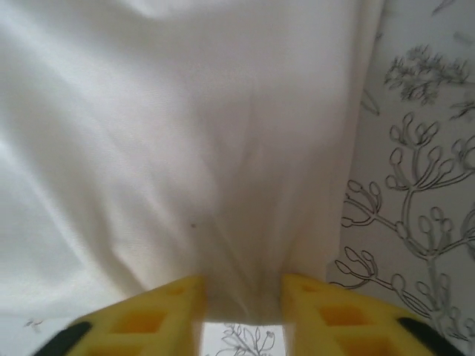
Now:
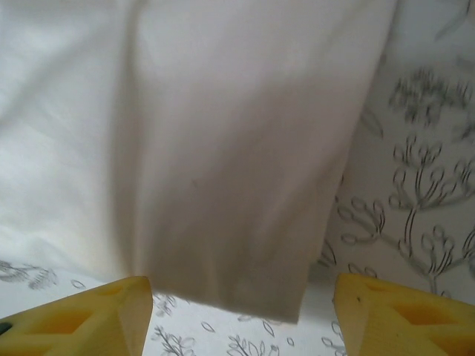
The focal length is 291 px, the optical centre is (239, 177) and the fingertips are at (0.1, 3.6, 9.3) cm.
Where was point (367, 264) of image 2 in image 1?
[363, 247]
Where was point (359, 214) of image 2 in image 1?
[355, 196]
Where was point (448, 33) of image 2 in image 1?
[447, 6]
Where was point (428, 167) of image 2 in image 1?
[425, 147]
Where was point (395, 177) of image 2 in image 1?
[391, 158]
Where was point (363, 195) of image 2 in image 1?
[359, 176]
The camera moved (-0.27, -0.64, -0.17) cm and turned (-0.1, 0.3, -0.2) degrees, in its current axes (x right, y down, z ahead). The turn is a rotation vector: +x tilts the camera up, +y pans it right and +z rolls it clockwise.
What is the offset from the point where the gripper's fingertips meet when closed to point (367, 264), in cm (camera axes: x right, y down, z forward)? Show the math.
Same point in image 1: (363, 247)
Lens distortion: small
Corrected for the turn = (363, 247) rotated by (0.1, -0.3, 0.2) degrees = (361, 247)
Shift in y = 247 - 264 = -17 px
Pixels from centre = 247 - 177 = 70 px
Depth = (focal length · move down - pixels from centre · move ahead) / shift = (291 · (-0.64) - 70 · (-0.17)) / (-17) = (-186.24 - (-11.9)) / (-17) = -174.34 / (-17) = 10.3 cm
Right of the camera = (x - centre x) · depth / focal length = (367 - 239) · 10.3 / 291 = 4.5 cm
Down from the camera = (y - centre y) · depth / focal length = (264 - 177) · 10.3 / 291 = 3.1 cm
From the fingertips = (right, down, depth) - fingertips = (4.5, 3.1, 10.3) - (0.1, 3.6, 9.3) = (4.4, -0.5, 1.0) cm
Would the fingertips close on that exact spot? maybe
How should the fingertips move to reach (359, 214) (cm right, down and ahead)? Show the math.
Same point in image 1: (355, 196)
Lens distortion: small
Corrected for the turn = (355, 196) rotated by (0.1, -0.3, 0.2) degrees = (353, 196)
Shift in y = 196 - 214 = -18 px
Pixels from centre = 196 - 177 = 19 px
Depth = (focal length · move down - pixels from centre · move ahead) / shift = (291 · (-0.64) - 19 · (-0.17)) / (-18) = (-186.24 - (-3.23)) / (-18) = -183.01 / (-18) = 10.2 cm
Right of the camera = (x - centre x) · depth / focal length = (359 - 239) · 10.2 / 291 = 4.2 cm
Down from the camera = (y - centre y) · depth / focal length = (214 - 177) · 10.2 / 291 = 1.3 cm
From the fingertips = (right, down, depth) - fingertips = (4.2, 1.3, 10.2) - (0.1, 3.6, 9.3) = (4.1, -2.3, 0.9) cm
Would the fingertips close on that exact spot? no
